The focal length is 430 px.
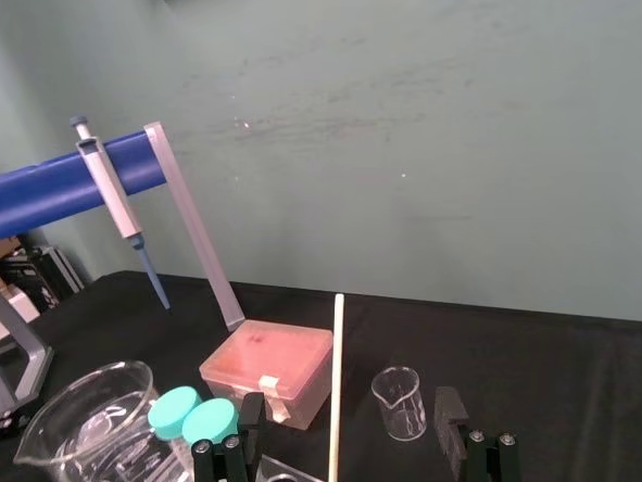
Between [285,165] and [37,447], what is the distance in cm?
67.4

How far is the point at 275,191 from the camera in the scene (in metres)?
0.939

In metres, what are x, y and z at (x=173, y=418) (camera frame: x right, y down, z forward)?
(-0.094, 0.113, 0.269)

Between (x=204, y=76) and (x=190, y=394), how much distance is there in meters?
0.754

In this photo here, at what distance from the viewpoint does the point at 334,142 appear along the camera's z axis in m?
0.802

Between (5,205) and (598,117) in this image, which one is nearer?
(5,205)

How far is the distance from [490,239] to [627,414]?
44.2 centimetres

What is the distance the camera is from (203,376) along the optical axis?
424 millimetres

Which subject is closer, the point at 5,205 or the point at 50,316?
the point at 5,205

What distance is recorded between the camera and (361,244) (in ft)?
2.929

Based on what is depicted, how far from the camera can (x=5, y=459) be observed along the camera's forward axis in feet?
1.536

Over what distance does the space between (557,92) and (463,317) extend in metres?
0.348

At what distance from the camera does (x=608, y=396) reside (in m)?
0.337

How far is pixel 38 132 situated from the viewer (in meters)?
1.323

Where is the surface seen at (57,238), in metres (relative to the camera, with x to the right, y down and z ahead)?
(-1.036, -0.010, 1.678)

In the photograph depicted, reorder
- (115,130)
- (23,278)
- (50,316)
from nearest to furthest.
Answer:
(50,316) < (115,130) < (23,278)

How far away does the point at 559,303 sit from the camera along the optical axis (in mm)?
727

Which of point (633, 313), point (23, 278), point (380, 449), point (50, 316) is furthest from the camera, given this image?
point (23, 278)

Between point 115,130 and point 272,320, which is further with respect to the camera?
point 115,130

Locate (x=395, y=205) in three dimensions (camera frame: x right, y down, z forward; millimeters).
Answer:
(140, -66, 801)

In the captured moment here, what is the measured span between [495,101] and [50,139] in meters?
1.280

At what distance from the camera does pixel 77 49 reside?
1035 mm

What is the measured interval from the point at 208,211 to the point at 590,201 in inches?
32.57
